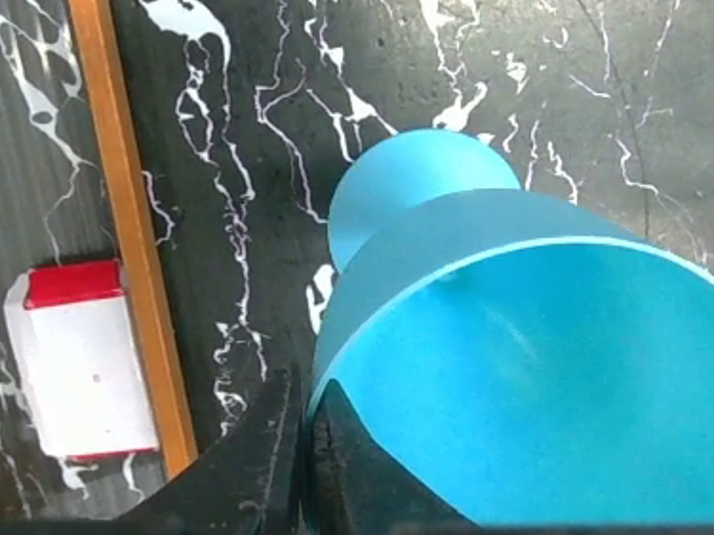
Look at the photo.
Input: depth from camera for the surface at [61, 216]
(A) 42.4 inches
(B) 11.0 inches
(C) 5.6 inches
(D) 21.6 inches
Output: (B)
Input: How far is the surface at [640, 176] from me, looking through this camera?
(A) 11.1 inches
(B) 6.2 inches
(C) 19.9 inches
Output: (A)
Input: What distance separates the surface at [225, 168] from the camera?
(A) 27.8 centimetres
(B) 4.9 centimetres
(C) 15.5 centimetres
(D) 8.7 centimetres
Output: (A)
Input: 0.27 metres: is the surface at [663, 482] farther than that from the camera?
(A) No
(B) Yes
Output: (A)
